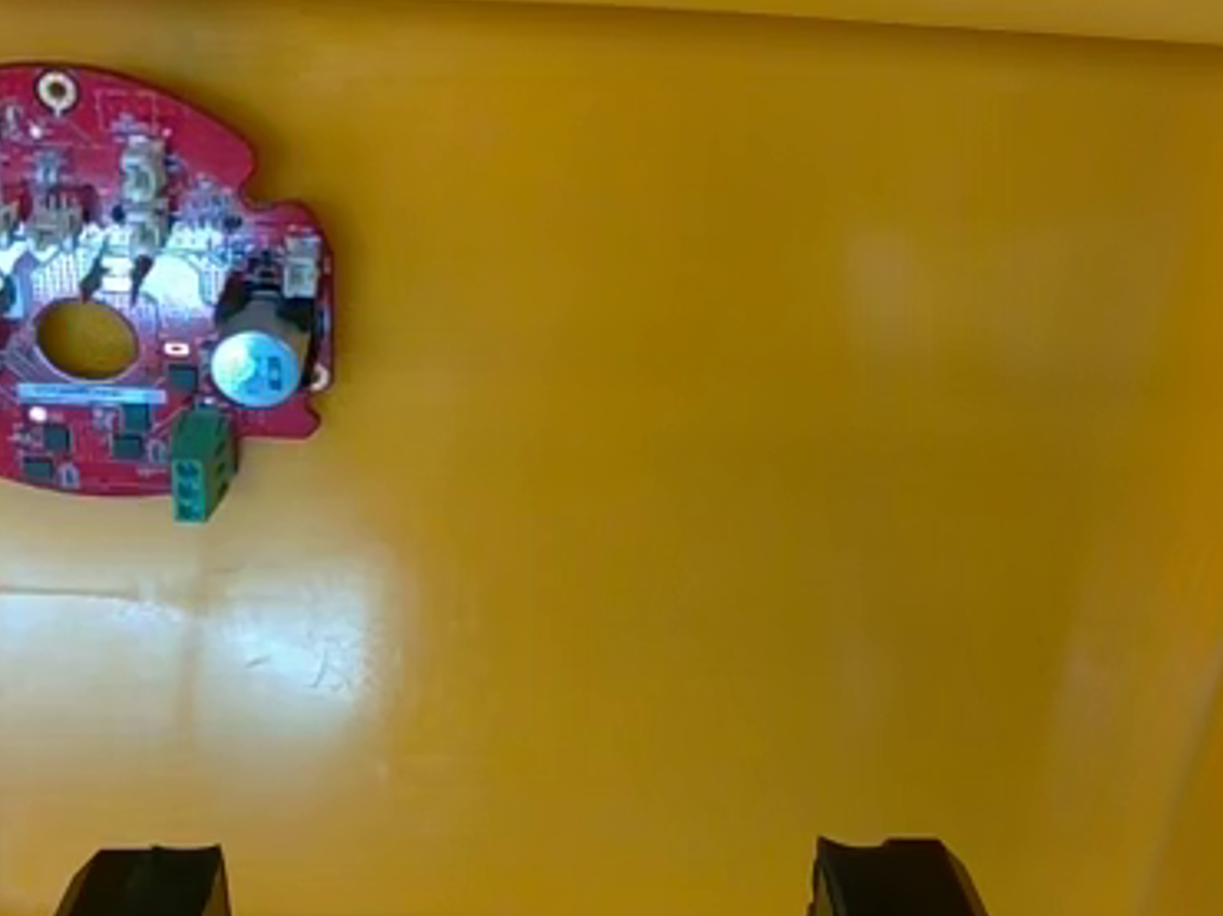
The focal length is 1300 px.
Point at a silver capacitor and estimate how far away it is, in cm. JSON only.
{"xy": [256, 352], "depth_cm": 22.2}
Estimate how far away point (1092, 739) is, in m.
0.292
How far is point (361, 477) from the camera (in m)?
0.261
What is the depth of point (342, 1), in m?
0.224
